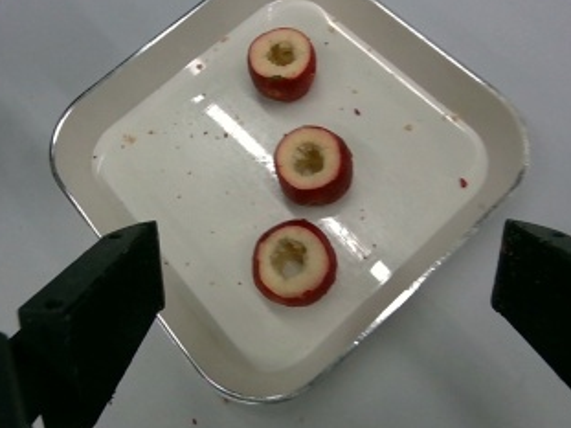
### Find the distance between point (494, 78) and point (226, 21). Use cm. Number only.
12.5

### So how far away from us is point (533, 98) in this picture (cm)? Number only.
16.7

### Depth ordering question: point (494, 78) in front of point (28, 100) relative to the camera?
yes

